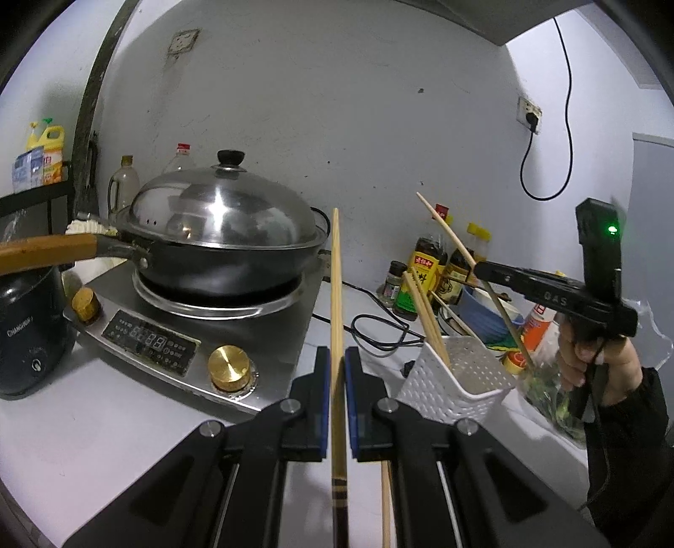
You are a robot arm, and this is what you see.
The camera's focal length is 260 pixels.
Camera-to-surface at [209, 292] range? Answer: 10.6in
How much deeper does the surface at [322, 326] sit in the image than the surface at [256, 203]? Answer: 7.3in
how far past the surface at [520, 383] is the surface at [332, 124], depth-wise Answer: 4.5in
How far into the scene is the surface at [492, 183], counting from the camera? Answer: 21.7in
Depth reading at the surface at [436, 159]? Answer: 21.3in
